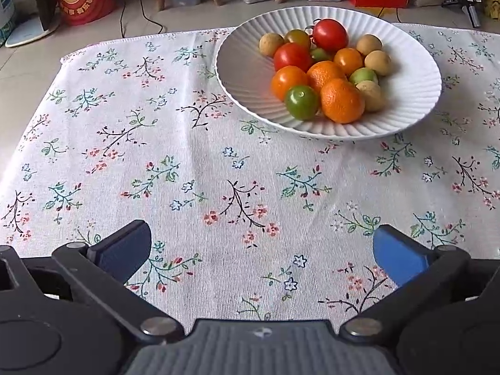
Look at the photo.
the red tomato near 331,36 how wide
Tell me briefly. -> The red tomato near 331,36: about 1.4 inches.
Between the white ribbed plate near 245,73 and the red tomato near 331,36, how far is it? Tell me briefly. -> Around 3.7 inches.
